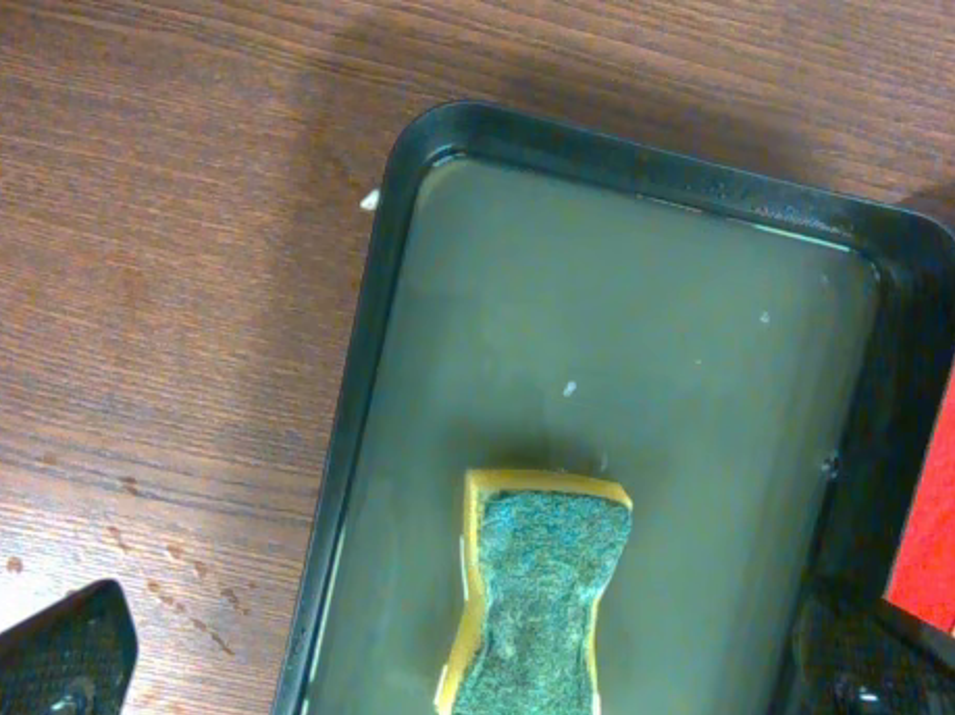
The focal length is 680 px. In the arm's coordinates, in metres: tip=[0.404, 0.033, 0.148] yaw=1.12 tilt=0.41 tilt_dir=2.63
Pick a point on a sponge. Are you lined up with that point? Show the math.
Sponge: at (544, 518)
Spot straight below the gripper: (454, 447)
Gap right in the image ≈ 0.030 m
Gap up in the image ≈ -0.020 m
Image right, in the arm's axes = (cos(yaw), sin(yaw)) = (cos(1.12), sin(1.12)) = (0.436, 0.900)
Image up, in the arm's axes = (-sin(yaw), cos(yaw)) = (-0.900, 0.436)
Move = gap right · image right + gap up · image up = 0.030 · (0.436, 0.900) + (-0.020) · (-0.900, 0.436) = (0.031, 0.018) m
Goal = tip + move = (0.404, 0.033) + (0.031, 0.018) = (0.435, 0.051) m
Length of the move = √(0.031² + 0.018²) = 0.036 m
Lined up (within 0.02 m)? 0.036 ≥ 0.02, so no
